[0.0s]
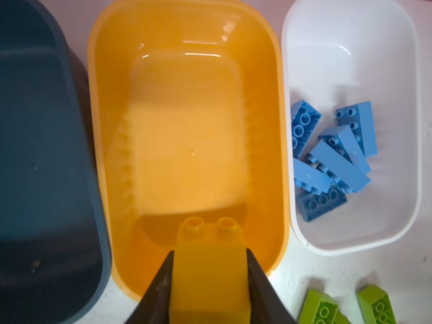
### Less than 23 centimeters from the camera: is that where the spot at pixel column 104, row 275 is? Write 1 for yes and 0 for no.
1

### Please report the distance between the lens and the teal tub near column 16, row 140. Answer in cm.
17.4

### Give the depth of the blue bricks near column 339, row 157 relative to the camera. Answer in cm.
21.5

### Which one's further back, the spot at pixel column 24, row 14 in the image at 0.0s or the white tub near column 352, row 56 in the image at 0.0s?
white tub near column 352, row 56 in the image at 0.0s

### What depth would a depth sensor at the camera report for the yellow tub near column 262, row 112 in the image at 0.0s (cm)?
19.6

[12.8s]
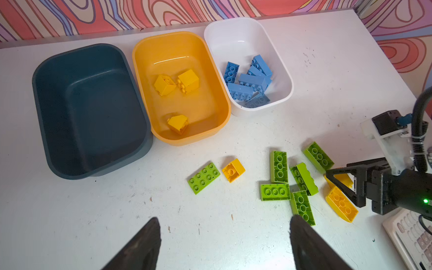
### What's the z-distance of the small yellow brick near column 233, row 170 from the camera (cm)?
34.8

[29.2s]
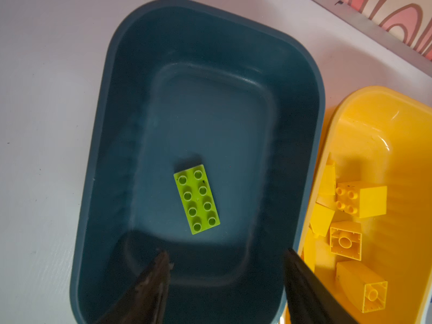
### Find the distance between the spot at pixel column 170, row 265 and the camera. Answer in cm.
20.0

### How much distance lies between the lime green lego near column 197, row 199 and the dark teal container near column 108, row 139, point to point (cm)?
9.5

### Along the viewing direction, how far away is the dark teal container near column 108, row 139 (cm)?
13.4

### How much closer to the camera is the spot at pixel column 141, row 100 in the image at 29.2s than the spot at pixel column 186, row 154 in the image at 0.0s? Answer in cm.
4.0

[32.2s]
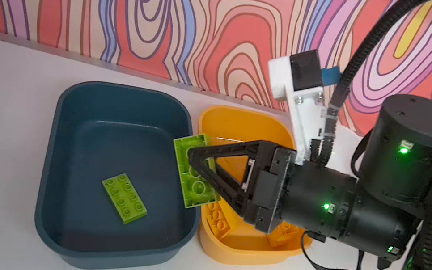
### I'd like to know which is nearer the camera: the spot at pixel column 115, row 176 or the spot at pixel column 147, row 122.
spot at pixel column 115, row 176

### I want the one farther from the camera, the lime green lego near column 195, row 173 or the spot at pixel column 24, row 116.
spot at pixel column 24, row 116

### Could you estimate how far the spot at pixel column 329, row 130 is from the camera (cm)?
24.1

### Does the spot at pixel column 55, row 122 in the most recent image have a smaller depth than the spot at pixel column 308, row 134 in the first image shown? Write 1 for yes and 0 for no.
0

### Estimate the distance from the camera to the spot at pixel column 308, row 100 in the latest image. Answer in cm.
25.8

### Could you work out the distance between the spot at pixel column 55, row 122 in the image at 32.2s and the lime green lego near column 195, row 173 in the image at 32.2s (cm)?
20.2

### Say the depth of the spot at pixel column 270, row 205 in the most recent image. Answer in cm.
23.1

